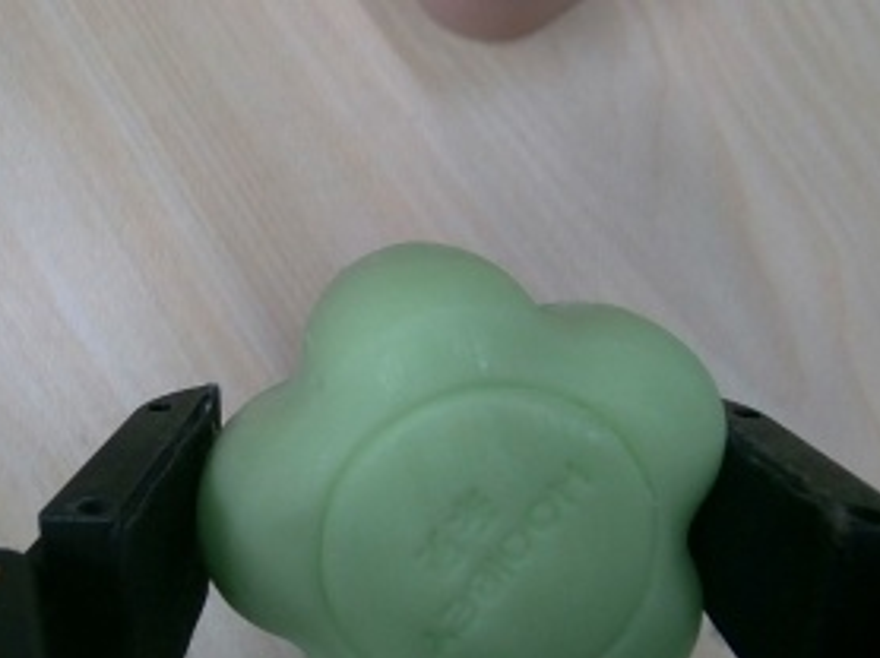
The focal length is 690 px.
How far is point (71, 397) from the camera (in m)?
0.159
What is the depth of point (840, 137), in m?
0.164
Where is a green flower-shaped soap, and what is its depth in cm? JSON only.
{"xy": [454, 488], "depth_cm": 7.0}
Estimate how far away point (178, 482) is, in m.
0.078
